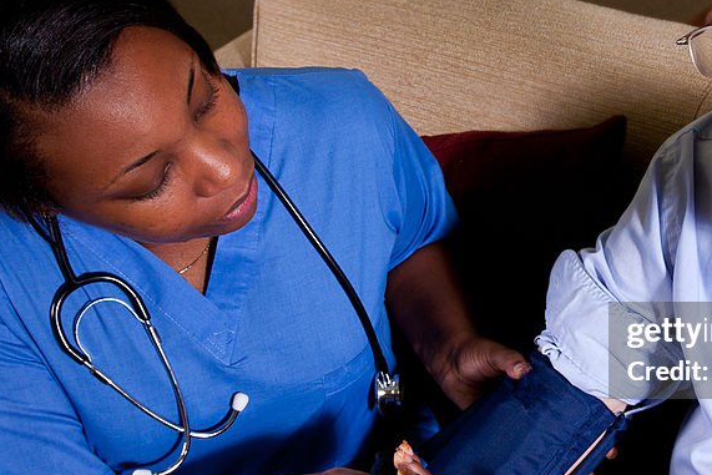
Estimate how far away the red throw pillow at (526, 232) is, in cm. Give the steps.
Edge pixels: (525, 132), (525, 351)
Physical size ≈ 25.2 cm
Apparent size = 351 − 132 = 219 px
Focal length ≈ 1200 px
Distance from the camera = focal length × physical size ÷ apparent size = 1200 × 25.2 ÷ 219 = 138.1 cm
